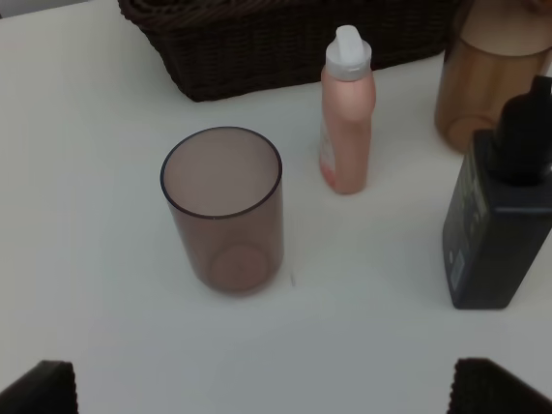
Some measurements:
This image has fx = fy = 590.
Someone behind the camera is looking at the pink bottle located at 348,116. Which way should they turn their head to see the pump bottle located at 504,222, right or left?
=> right
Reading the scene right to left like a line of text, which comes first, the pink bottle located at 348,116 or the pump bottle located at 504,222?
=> the pump bottle
